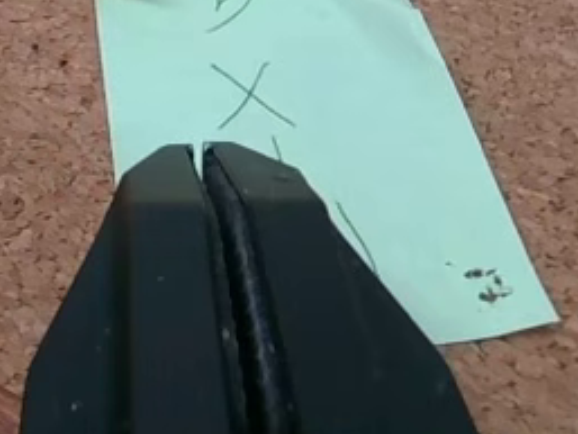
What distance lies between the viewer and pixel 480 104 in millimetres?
142

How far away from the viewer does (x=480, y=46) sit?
151mm

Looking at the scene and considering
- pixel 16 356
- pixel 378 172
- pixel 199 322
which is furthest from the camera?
pixel 378 172

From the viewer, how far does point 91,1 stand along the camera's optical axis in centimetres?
14.5

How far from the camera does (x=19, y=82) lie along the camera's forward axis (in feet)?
0.432

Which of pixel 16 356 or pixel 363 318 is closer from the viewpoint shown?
pixel 363 318

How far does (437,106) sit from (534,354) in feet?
0.131

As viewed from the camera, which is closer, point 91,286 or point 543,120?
point 91,286

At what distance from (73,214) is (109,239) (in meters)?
0.039

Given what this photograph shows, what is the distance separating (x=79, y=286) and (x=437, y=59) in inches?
3.39

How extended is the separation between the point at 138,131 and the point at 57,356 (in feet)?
0.207

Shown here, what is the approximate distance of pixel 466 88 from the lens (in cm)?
14.4

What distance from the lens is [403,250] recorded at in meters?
0.121

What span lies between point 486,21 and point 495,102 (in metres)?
0.019

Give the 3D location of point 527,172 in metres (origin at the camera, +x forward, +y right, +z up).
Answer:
(0.135, 0.033, 0.007)

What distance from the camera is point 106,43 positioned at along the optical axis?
13.9cm

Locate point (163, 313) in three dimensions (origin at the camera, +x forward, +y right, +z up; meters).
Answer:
(0.069, -0.010, -0.007)

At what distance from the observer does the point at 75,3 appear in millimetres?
145

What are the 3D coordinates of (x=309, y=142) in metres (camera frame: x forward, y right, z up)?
(0.130, 0.003, 0.011)

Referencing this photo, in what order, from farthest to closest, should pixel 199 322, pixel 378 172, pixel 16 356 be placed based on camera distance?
pixel 378 172 → pixel 16 356 → pixel 199 322

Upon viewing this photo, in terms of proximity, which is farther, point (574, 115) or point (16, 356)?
point (574, 115)

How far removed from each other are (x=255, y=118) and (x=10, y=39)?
1.72 inches

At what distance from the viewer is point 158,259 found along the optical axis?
0.246 ft
